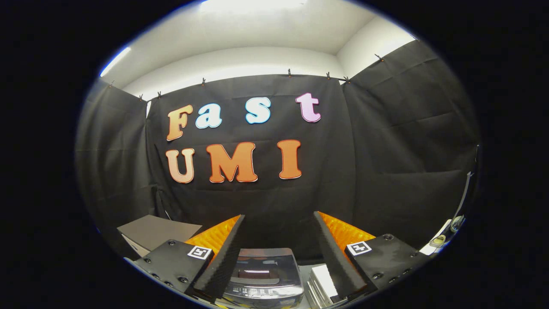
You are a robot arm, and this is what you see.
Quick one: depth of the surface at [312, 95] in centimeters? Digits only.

107.7

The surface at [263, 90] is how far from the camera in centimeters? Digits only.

105.4

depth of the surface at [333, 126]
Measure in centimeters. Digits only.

104.9

